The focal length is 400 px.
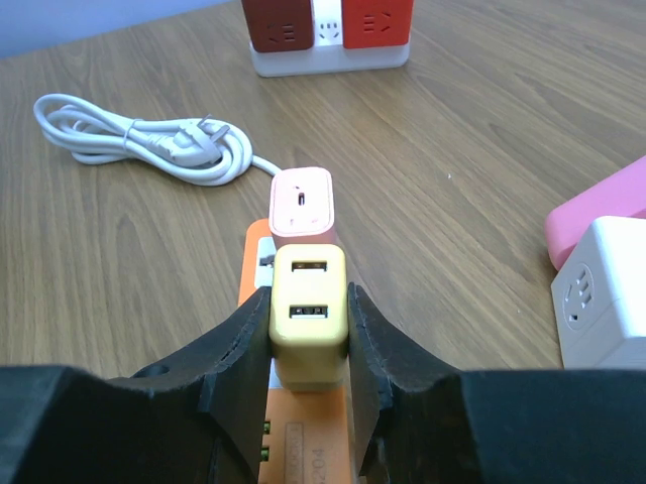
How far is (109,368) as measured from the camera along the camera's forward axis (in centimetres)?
20.3

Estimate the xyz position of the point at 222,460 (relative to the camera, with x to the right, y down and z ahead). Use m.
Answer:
(-0.019, 0.040, 0.073)

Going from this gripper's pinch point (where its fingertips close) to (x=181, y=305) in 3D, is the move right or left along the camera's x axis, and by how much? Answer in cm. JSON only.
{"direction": "left", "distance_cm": 7.5}

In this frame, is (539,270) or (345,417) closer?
(345,417)

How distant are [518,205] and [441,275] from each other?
72 millimetres

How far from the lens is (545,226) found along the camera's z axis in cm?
21.5

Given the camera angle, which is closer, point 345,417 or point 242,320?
point 242,320

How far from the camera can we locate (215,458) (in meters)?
0.069

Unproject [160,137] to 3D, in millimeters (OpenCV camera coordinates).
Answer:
(-113, -74, 273)

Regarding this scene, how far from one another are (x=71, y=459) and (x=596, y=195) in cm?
22.0

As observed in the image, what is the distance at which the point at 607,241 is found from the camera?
16.0cm

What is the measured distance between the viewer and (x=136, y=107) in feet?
1.118

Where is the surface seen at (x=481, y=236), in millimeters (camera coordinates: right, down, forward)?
(90, -5, 230)

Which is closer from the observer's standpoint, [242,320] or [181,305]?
[242,320]

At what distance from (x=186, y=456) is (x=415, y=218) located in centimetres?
20.2

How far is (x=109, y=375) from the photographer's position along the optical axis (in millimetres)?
201

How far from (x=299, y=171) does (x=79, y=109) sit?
0.736ft

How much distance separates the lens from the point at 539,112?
288 mm

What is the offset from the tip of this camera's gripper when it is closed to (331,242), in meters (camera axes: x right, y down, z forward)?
(0.008, -0.020, 0.010)

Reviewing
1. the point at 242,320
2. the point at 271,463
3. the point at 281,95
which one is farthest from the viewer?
the point at 281,95

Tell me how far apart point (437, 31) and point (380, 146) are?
167mm

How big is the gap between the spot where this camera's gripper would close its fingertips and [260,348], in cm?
4.0

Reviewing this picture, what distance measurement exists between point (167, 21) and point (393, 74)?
0.893ft

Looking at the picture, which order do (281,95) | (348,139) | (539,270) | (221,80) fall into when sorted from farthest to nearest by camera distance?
(221,80), (281,95), (348,139), (539,270)

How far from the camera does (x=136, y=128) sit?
280mm

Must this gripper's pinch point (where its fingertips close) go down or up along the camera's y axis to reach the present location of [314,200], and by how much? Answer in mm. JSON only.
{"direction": "up", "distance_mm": 37}

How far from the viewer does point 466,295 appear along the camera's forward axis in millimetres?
209
